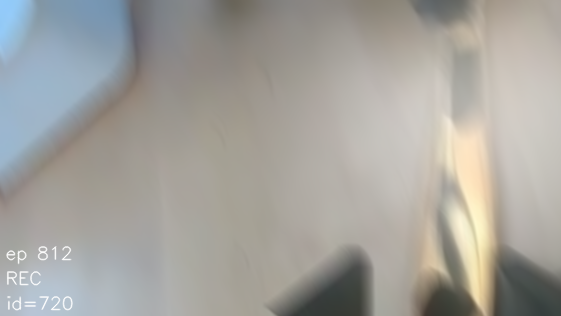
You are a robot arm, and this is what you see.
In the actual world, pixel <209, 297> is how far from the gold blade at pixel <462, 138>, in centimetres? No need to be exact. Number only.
9
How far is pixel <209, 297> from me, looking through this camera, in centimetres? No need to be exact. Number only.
15
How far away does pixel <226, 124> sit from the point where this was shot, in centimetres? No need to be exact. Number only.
17
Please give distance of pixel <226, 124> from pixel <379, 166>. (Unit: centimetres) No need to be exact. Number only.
6
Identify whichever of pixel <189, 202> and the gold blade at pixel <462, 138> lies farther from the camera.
pixel <189, 202>
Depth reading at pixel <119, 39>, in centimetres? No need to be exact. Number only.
21
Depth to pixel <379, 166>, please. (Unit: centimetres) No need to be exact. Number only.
12
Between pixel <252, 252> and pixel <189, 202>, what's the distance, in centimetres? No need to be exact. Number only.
3
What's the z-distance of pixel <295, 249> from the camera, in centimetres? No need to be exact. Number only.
13
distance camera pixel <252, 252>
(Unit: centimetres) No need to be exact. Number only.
14
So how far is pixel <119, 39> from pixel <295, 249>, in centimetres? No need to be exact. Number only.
12
